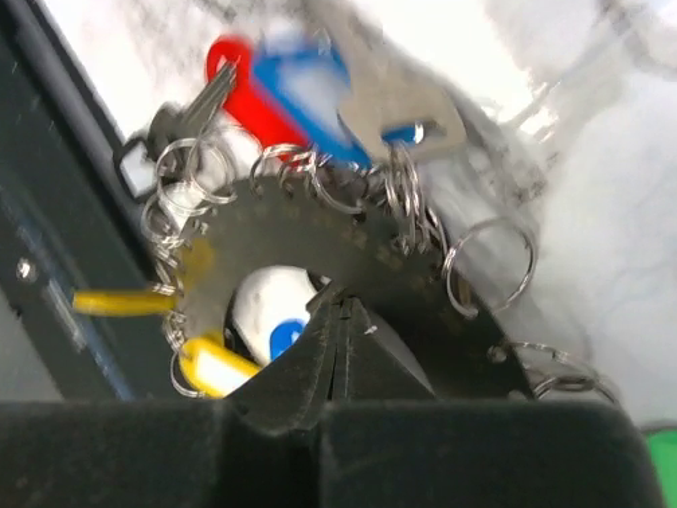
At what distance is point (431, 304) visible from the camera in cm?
12.8

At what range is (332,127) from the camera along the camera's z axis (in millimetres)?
111

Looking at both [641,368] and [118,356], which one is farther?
[118,356]

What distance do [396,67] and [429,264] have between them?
1.83 inches

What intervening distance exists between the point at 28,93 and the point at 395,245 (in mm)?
186

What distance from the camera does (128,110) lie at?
18.7 centimetres

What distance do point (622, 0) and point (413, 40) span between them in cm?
4.4

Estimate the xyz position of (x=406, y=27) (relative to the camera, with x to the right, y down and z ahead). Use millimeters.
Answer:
(15, -52, 118)

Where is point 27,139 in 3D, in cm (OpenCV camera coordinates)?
(-13.6, -5.1, 23.5)

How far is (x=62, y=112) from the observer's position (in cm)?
21.6

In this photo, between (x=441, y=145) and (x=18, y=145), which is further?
(x=18, y=145)

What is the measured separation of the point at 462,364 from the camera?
129 mm

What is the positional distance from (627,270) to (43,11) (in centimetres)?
21.7

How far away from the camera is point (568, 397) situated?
4.76 inches

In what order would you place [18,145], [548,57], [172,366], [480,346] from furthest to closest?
[18,145]
[172,366]
[480,346]
[548,57]

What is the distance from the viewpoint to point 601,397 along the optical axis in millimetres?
116

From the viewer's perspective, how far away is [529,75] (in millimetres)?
106

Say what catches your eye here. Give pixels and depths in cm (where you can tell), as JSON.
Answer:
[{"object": "keyring", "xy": [281, 213]}, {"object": "keys", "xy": [274, 90], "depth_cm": 11.7}]
